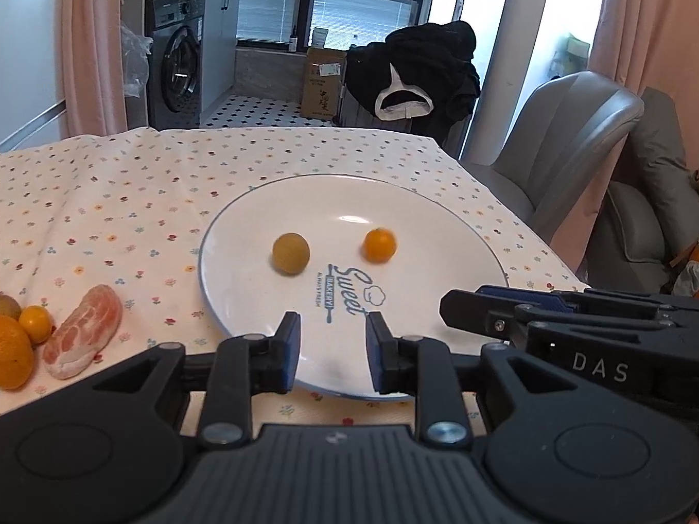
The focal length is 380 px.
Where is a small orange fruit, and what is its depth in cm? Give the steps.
Location: (380, 244)
Opposite edges: (362, 246), (397, 246)
Apparent size = 397 - 362 = 35 px
Real size: about 2.7 cm
Distance from the camera = focal length * real size / apparent size = 380 * 2.7 / 35 = 29.3 cm
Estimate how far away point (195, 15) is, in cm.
163.0
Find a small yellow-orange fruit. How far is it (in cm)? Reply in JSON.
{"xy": [36, 322], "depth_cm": 18.0}
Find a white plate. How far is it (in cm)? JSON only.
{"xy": [447, 216], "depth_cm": 30.5}
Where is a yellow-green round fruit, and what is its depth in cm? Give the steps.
Location: (290, 252)
Opposite edges: (290, 232), (290, 275)
Apparent size = 275 - 232 = 43 px
Real size: about 3.0 cm
Distance from the camera = focal length * real size / apparent size = 380 * 3.0 / 43 = 26.5 cm
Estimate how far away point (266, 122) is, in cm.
230.2
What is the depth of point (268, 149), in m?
0.437
